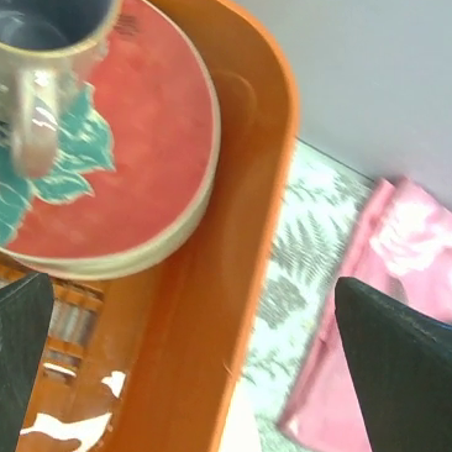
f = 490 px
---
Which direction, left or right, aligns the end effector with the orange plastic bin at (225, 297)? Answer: right
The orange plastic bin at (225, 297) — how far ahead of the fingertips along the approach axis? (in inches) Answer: 3.8 inches
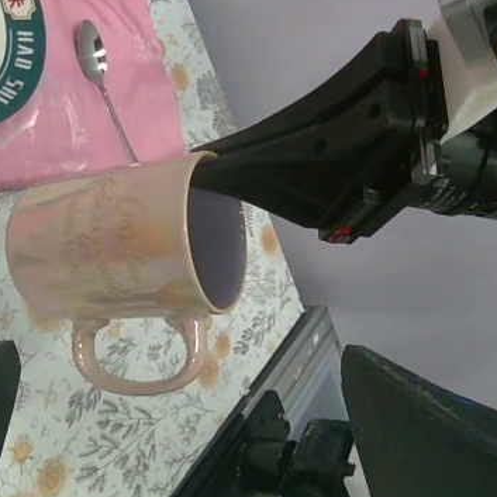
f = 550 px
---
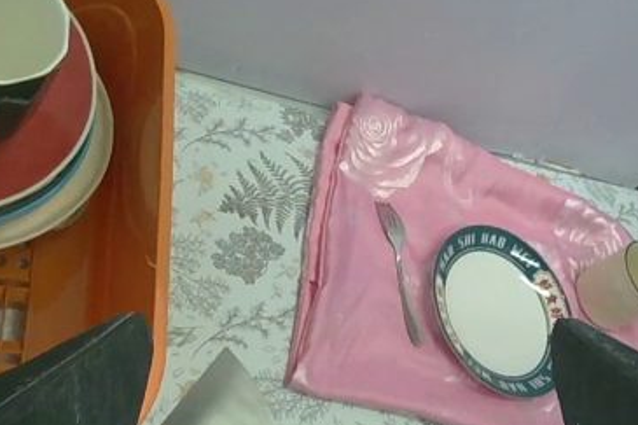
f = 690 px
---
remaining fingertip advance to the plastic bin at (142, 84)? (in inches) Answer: 13.2 inches
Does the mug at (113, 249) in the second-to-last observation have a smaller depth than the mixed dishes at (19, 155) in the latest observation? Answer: yes
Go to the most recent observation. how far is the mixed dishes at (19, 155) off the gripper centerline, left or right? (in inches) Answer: left: 8.5 inches
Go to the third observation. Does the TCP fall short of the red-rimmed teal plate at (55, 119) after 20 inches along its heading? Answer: no
